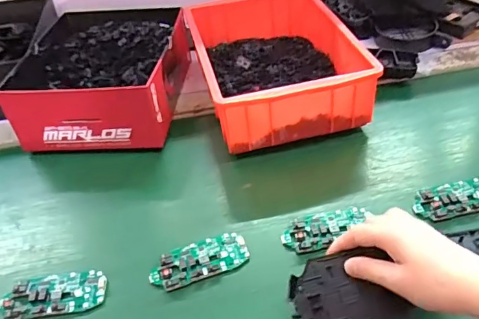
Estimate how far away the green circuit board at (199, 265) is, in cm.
47.7
